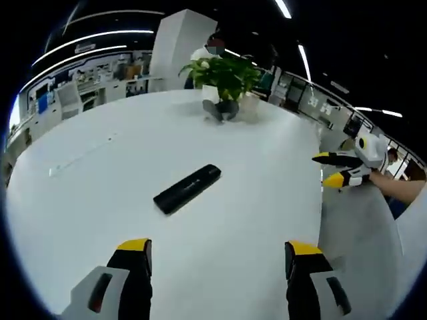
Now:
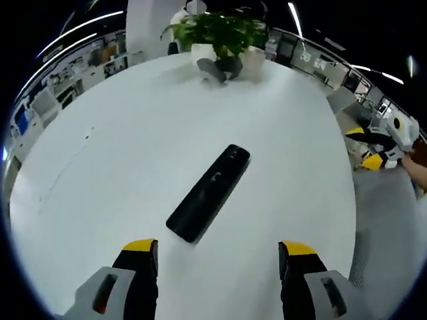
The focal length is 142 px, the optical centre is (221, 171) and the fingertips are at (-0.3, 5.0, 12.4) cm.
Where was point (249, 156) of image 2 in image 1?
[221, 173]
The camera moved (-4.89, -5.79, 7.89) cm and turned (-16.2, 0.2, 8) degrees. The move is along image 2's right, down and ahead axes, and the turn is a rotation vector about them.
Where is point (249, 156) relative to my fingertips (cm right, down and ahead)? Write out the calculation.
In image 1: (221, 173)
Lens distortion: small
Without the rotation = (221, 173) rotated by (16.2, -0.2, -8) degrees = (218, 132)
Parallax in x = 218 - 249 = -31 px
Pixels from centre = 218 - 221 = -3 px
Depth = (focal length * move right - pixels from centre * move ahead) / parallax = (142 * (-4.89) - (-3) * 7.89) / (-31) = (-694.38 - (-23.67)) / (-31) = -670.71 / (-31) = 21.6 cm
Right of the camera = (x - centre x) * depth / focal length = (249 - 221) * 21.6 / 142 = 4.3 cm
Down from the camera = (y - centre y) * depth / focal length = (156 - 171) * 21.6 / 142 = -2.3 cm
Offset = (right, down, depth) - fingertips = (4.3, -2.3, 21.6) - (-0.3, 5.0, 12.4) = (4.6, -7.3, 9.2) cm
If I closed now, would that point be between the fingertips? no
